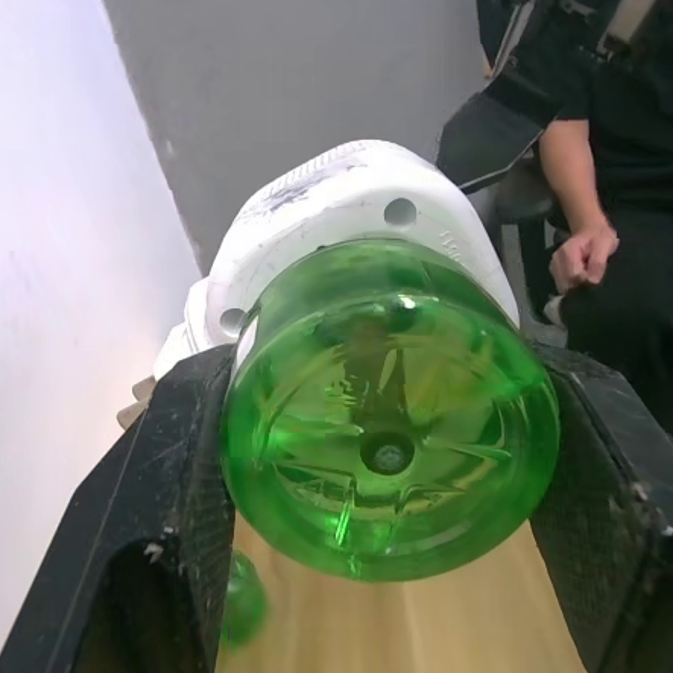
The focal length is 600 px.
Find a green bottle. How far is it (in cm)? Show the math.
Position in the image: (391, 432)
Endpoints: (361, 579), (427, 249)
Size in pixels = sqrt((427 - 361)^2 + (579 - 249)^2) = 337 px
Physical size: about 4.7 cm
Depth = focal length * physical size / size in pixels = 600 * 4.7 / 337 = 8.4 cm
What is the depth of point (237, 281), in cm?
10.9
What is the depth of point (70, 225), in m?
0.48
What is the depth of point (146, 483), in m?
0.06
